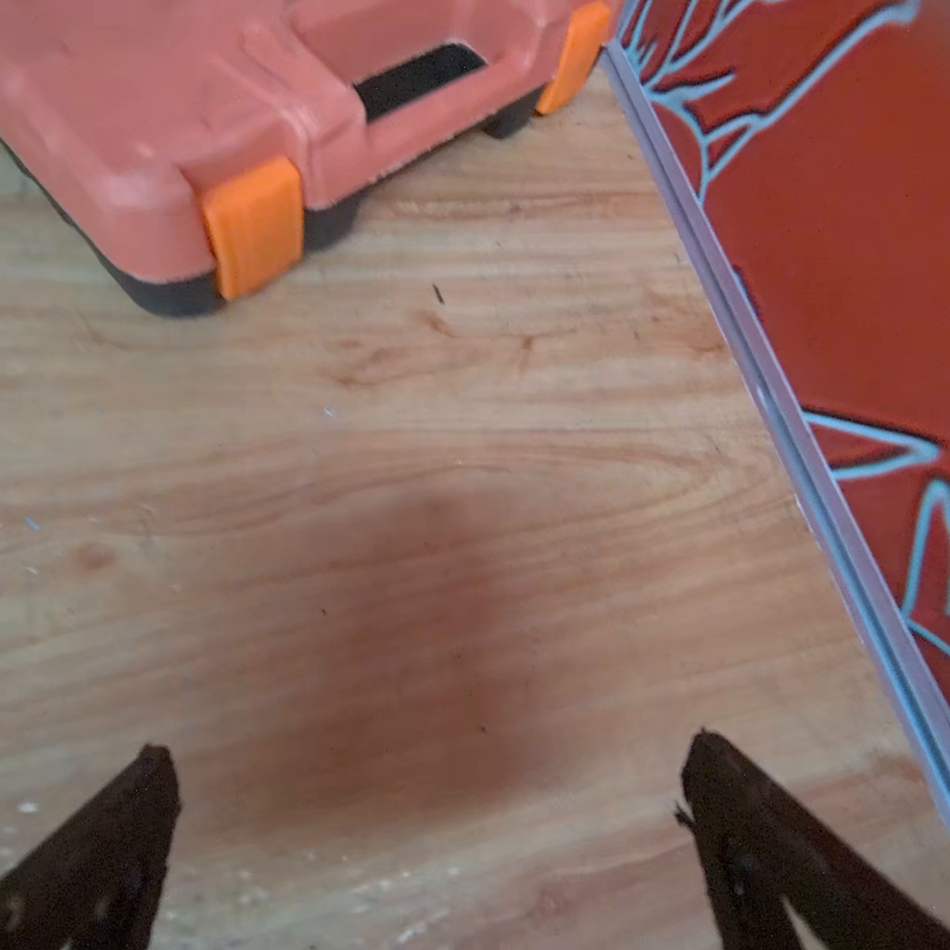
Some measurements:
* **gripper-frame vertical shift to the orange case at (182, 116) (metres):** up 0.103
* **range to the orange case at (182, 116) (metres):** 0.156
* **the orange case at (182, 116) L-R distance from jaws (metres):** left 0.075
